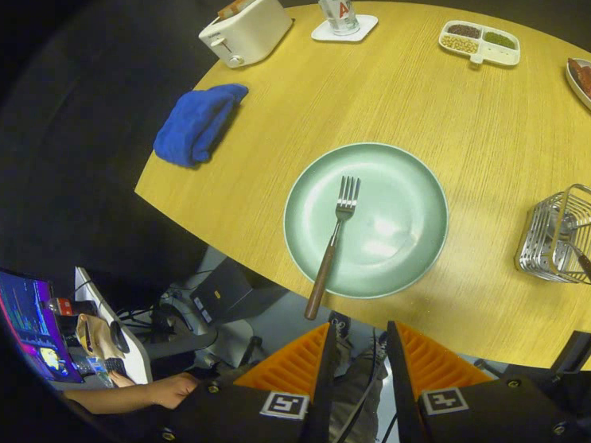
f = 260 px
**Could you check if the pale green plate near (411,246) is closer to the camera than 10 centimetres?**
No.

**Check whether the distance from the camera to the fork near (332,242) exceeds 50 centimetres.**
No.

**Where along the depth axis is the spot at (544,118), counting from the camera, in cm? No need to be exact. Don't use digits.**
Twenty-three centimetres.

